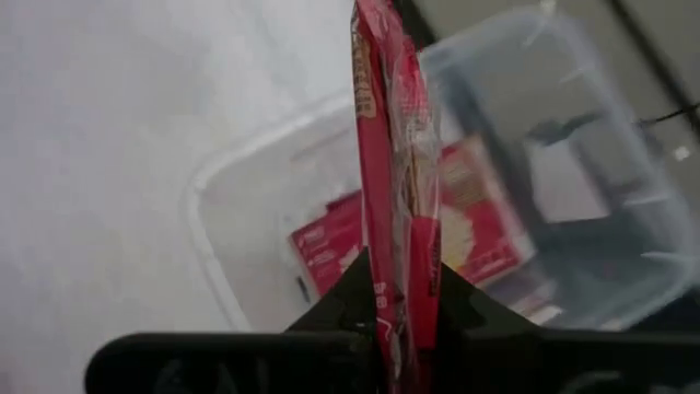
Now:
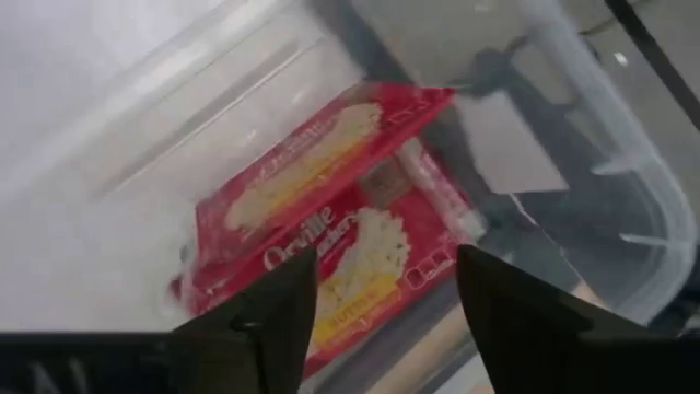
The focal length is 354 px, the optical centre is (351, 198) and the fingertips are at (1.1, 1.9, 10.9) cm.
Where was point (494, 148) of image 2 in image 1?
[553, 184]
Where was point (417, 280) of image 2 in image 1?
[476, 269]
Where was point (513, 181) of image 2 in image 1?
[564, 210]
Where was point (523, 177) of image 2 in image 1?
[573, 208]
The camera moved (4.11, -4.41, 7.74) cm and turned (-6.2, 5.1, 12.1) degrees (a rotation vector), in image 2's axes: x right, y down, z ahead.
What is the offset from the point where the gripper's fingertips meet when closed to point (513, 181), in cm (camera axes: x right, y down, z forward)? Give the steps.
Match in image 1: (564, 210)
Lens distortion: small
Corrected for the turn = (564, 210) rotated by (6.2, -5.1, -12.1) degrees = (519, 132)
Shift in y = 132 − 181 = -49 px
Pixels from centre = 132 − 198 = -66 px
Depth = (focal length × move down − pixels from centre × move ahead) ÷ shift = (354 × (-4.41) − (-66) × 7.74) ÷ (-49) = (-1561.14 − (-510.84)) ÷ (-49) = -1050.3 ÷ (-49) = 21.4 cm
Right of the camera = (x − centre x) × depth ÷ focal length = (513 − 351) × 21.4 ÷ 354 = 9.8 cm
Down from the camera = (y − centre y) × depth ÷ focal length = (181 − 198) × 21.4 ÷ 354 = -1.0 cm
Offset = (right, down, depth) − fingertips = (9.8, -1.0, 21.4) − (1.1, 1.9, 10.9) = (8.7, -2.9, 10.5) cm
Is that point where the fingertips would close? no
